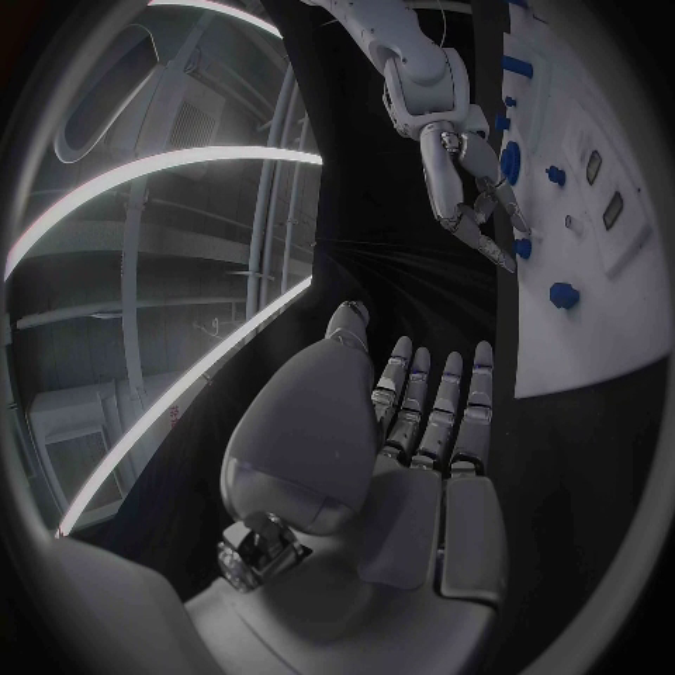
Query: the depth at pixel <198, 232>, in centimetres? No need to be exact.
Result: Approximately 172 centimetres.
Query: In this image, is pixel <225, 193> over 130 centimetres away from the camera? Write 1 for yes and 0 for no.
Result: 1
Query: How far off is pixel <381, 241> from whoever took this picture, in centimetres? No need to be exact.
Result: Approximately 121 centimetres.
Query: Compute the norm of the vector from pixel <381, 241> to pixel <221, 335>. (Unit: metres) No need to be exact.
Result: My estimate is 2.11 metres.
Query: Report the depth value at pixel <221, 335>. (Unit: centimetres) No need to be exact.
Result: I'd estimate 219 centimetres.
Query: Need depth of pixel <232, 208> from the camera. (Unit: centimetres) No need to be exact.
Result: That's 202 centimetres.
